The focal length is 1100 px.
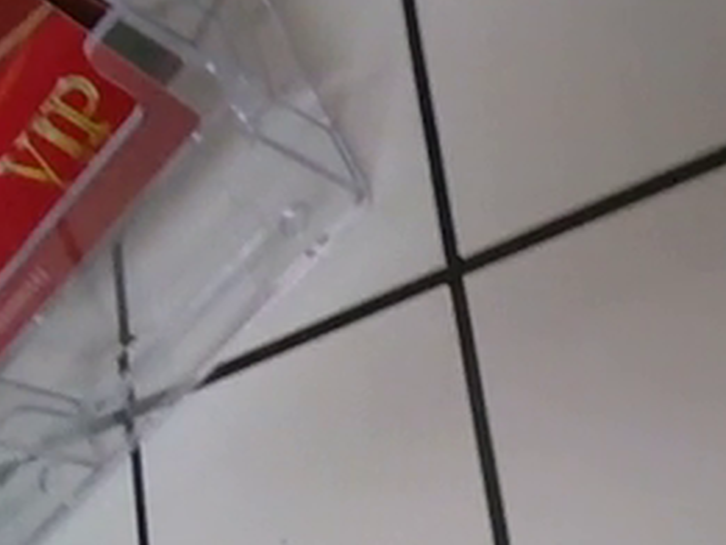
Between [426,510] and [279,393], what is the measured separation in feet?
0.160

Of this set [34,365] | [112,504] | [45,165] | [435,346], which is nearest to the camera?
[435,346]

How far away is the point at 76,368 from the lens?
0.292m

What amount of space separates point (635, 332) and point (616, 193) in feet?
0.088

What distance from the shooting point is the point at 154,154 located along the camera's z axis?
0.800ft

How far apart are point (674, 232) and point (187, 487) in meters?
0.130

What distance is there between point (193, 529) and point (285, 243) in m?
0.068

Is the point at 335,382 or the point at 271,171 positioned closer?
the point at 335,382

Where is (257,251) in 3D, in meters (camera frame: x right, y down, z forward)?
(-0.023, -0.004, 0.259)

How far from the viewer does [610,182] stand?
20.2 centimetres

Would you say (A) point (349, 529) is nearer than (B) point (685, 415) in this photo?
No

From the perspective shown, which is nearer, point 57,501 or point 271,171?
point 271,171

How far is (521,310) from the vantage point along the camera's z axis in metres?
0.209

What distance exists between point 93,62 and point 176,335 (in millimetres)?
68

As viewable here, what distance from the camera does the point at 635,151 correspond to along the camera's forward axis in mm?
200

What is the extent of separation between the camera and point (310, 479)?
235 mm

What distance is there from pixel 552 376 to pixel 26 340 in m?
0.134

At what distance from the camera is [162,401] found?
0.271 meters

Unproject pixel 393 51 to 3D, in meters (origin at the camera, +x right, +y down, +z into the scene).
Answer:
(0.007, -0.047, 0.245)

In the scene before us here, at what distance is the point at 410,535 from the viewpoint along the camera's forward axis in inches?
8.44

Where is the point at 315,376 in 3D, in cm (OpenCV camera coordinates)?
(-1.0, 2.3, 24.0)

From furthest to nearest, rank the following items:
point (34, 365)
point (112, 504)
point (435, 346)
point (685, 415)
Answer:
point (34, 365) > point (112, 504) > point (435, 346) > point (685, 415)

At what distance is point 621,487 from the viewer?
7.34 inches
